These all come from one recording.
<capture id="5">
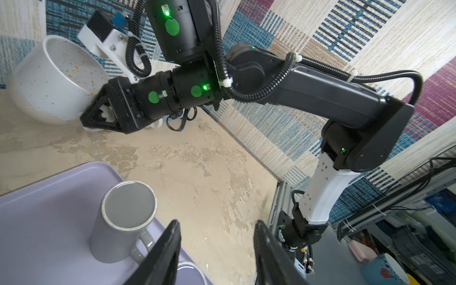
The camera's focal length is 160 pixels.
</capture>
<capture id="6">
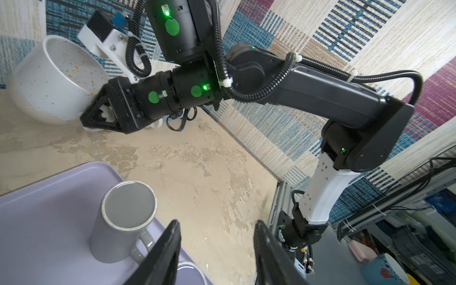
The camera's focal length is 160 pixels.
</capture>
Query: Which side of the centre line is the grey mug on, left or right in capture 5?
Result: left
